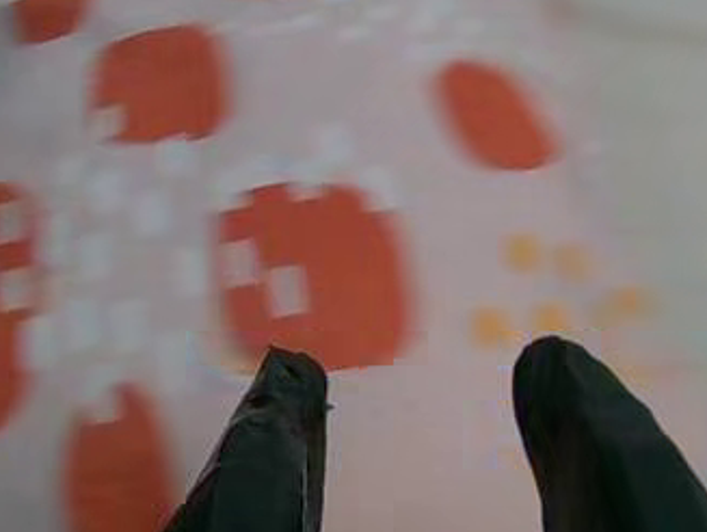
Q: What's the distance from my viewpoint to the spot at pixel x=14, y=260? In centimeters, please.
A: 27.5 cm
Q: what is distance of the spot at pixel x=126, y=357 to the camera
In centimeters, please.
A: 25.9 cm
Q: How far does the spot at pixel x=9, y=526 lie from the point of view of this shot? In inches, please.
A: 10.0 in
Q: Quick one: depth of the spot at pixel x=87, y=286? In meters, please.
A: 0.269 m
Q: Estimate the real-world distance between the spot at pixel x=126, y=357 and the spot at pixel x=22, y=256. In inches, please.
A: 2.0 in
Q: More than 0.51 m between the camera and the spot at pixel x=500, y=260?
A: no
